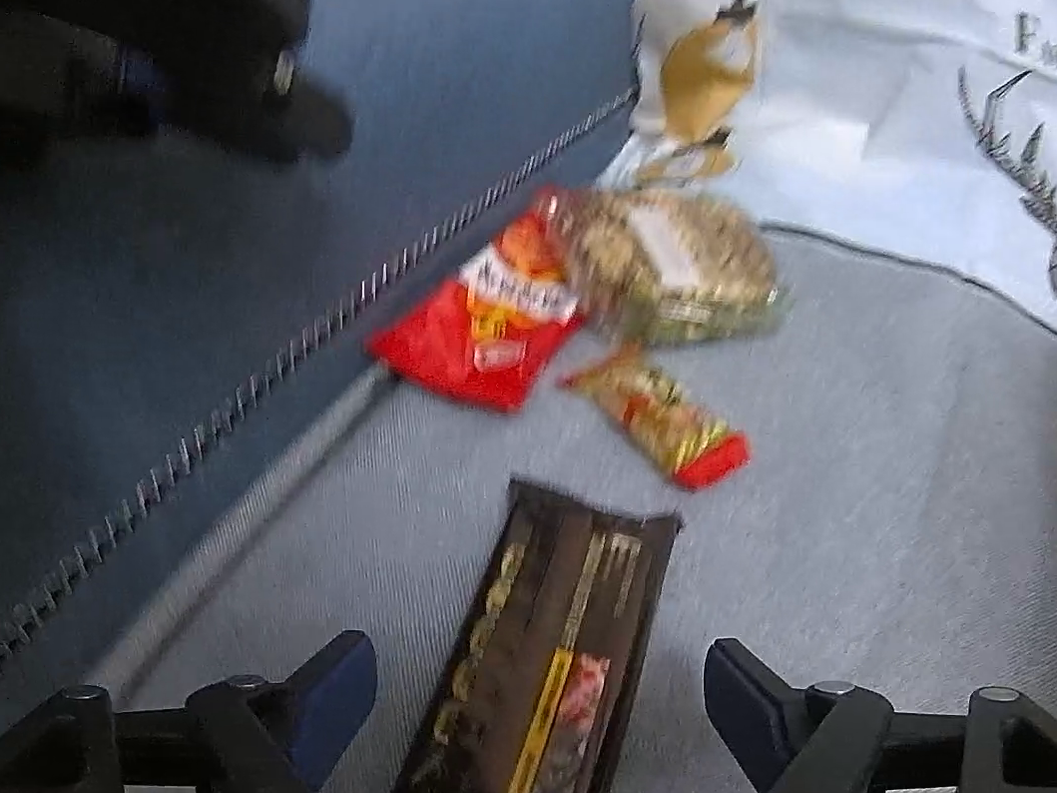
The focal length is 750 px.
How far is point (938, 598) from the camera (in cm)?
19.2
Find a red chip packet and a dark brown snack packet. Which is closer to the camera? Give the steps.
Red chip packet: at (489, 329), depth ≈ 27.4 cm
Dark brown snack packet: at (523, 730), depth ≈ 15.8 cm
Comparison: 15.8 < 27.4
Closer: dark brown snack packet
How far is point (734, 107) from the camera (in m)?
0.41
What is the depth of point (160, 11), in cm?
8.5
